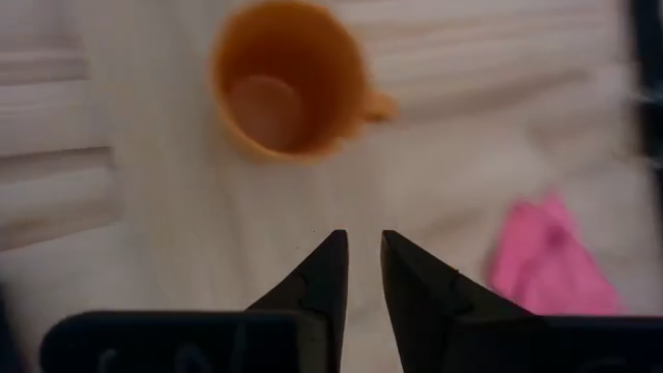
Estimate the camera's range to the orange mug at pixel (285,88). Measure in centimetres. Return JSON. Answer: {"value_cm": 27.1}
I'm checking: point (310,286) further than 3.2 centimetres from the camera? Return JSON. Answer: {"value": true}
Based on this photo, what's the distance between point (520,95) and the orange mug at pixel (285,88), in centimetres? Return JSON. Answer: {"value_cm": 33.5}
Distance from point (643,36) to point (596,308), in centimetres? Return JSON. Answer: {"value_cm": 43.6}
